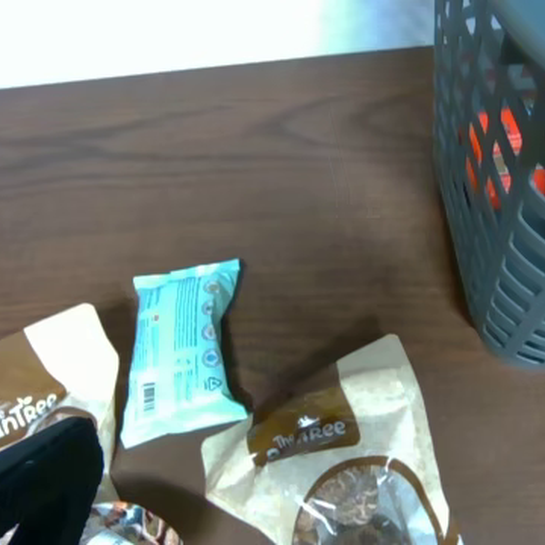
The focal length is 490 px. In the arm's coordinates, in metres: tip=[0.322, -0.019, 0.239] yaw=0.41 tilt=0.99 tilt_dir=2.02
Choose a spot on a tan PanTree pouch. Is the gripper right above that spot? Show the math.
Tan PanTree pouch: at (323, 474)
Where the gripper would land: (347, 522)
Error right in the picture ~ -0.013 m
Error up in the picture ~ 0.024 m
Picture right, in the arm's axes = (cos(yaw), sin(yaw)) = (cos(0.41), sin(0.41)) = (0.917, 0.399)
Picture up, in the arm's axes = (-sin(yaw), cos(yaw)) = (-0.399, 0.917)
Move = error right * picture right + error up * picture up = -0.013 * (0.917, 0.399) + 0.024 * (-0.399, 0.917) = (-0.021, 0.017) m
Target = tip + move = (0.322, -0.019) + (-0.021, 0.017) = (0.301, -0.002) m
Distance to move = sqrt((-0.021)**2 + 0.017**2) = 0.027 m
Lined up (within 0.02 m)? 0.027 >= 0.02, so no
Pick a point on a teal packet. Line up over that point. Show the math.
Teal packet: at (182, 401)
Where the gripper would land: (347, 522)
Error right in the picture ~ -0.109 m
Error up in the picture ~ 0.070 m
Picture right, in the arm's axes = (cos(yaw), sin(yaw)) = (cos(0.41), sin(0.41)) = (0.917, 0.399)
Picture up, in the arm's axes = (-sin(yaw), cos(yaw)) = (-0.399, 0.917)
Move = error right * picture right + error up * picture up = -0.109 * (0.917, 0.399) + 0.070 * (-0.399, 0.917) = (-0.128, 0.021) m
Target = tip + move = (0.322, -0.019) + (-0.128, 0.021) = (0.194, 0.002) m
Distance to move = sqrt((-0.128)**2 + 0.021**2) = 0.130 m
Already lined up (within 0.02 m)? 0.130 >= 0.02, so no
